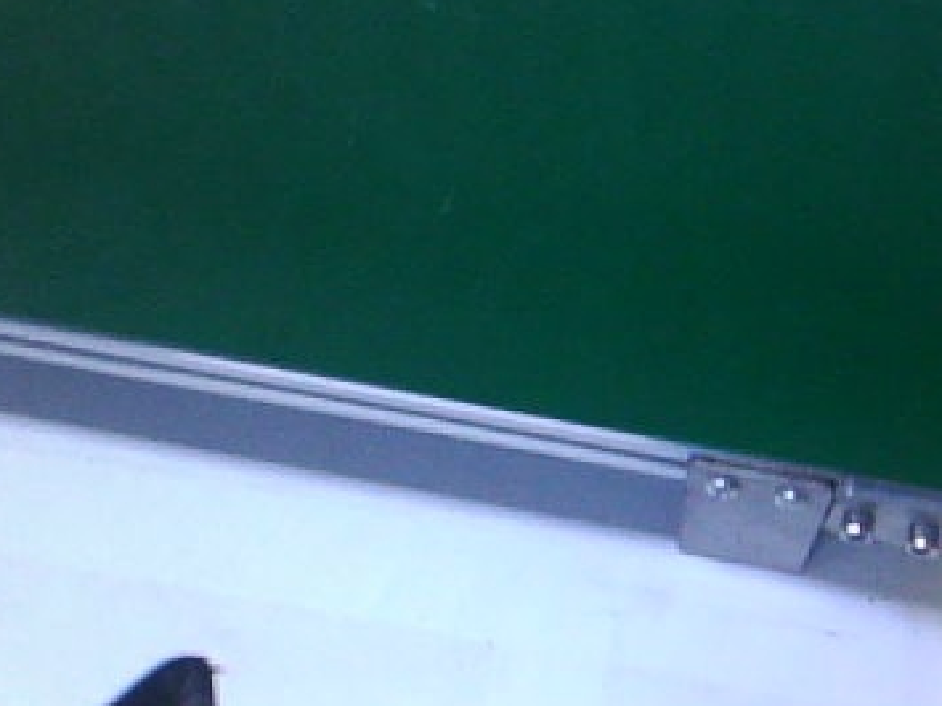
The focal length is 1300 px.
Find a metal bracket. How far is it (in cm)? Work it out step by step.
Position in the image: (757, 516)
Endpoints: (684, 503), (820, 526)
Apparent size = √((820 − 684)² + (526 − 503)²) = 138 px
Real size ≈ 3.3 cm
Depth = focal length × real size / apparent size = 1300 × 3.3 / 138 = 31.1 cm
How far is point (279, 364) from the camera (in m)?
0.30
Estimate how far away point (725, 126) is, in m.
0.32
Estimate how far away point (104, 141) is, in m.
0.32
